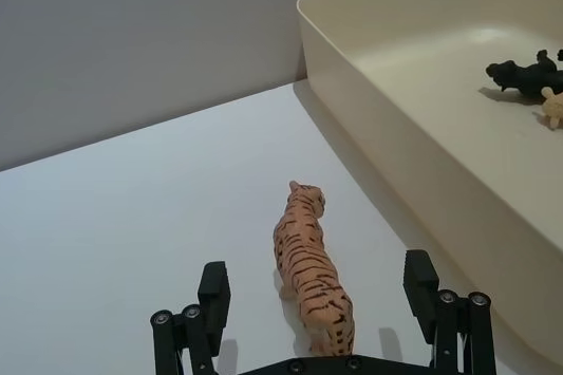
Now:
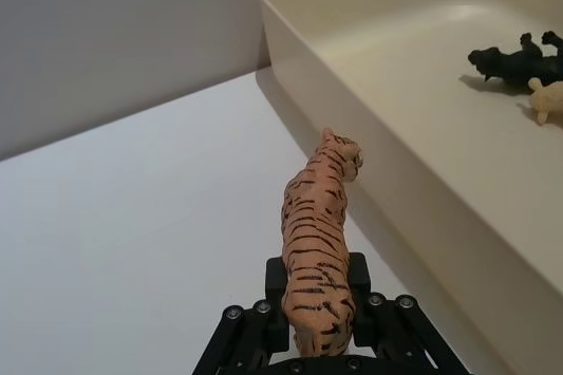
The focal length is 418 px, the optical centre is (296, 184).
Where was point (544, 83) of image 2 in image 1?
[555, 92]
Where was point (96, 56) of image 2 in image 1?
[160, 64]
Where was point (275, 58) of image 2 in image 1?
[311, 71]
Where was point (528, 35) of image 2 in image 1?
[544, 51]
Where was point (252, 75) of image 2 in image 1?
[290, 86]
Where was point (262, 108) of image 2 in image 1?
[298, 113]
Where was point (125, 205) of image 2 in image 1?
[177, 187]
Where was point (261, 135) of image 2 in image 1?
[296, 135]
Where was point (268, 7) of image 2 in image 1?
[307, 23]
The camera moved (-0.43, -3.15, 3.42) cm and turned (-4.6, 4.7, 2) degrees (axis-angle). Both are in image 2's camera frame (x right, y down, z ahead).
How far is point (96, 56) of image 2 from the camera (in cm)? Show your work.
Same point in image 1: (160, 64)
Lens distortion: small
Corrected for the turn = (160, 64) rotated by (4.6, -4.7, -2) degrees = (112, 28)
Parallax in y = 28 − 56 = -28 px
Pixels from centre = 28 − 184 = -156 px
Depth = (focal length × move down − pixels from centre × move ahead) ÷ parallax = (418 × (-3.15) − (-156) × 3.42) ÷ (-28) = (-1316.7 − (-533.52)) ÷ (-28) = -783.18 ÷ (-28) = 28.0 cm
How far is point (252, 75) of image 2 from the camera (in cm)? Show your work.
Same point in image 1: (290, 86)
Lens distortion: small
Corrected for the turn = (290, 86) rotated by (4.6, -4.7, -2) degrees = (251, 50)
Parallax in y = 50 − 75 = -25 px
Pixels from centre = 50 − 184 = -134 px
Depth = (focal length × move down − pixels from centre × move ahead) ÷ parallax = (418 × (-3.15) − (-134) × 3.42) ÷ (-25) = (-1316.7 − (-458.28)) ÷ (-25) = -858.42 ÷ (-25) = 34.3 cm
